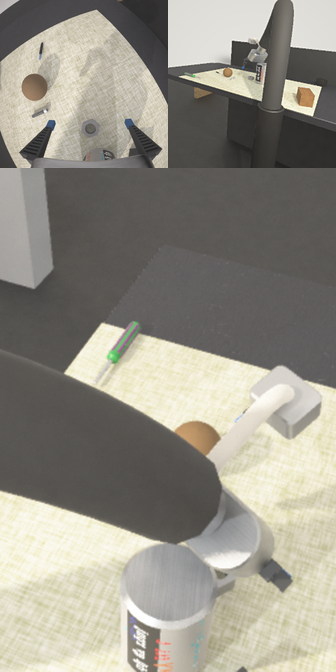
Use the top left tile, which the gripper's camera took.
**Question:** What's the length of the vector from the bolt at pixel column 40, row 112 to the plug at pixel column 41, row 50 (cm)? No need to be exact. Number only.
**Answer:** 16

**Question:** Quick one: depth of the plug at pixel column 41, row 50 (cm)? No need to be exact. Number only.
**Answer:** 24

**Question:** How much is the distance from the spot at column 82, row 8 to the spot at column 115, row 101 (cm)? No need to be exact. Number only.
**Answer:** 32

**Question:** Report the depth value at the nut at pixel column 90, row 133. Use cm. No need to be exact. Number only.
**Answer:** 17

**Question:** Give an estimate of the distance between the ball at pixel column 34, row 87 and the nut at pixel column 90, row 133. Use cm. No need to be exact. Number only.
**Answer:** 13

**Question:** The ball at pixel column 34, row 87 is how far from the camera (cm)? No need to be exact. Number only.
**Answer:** 17

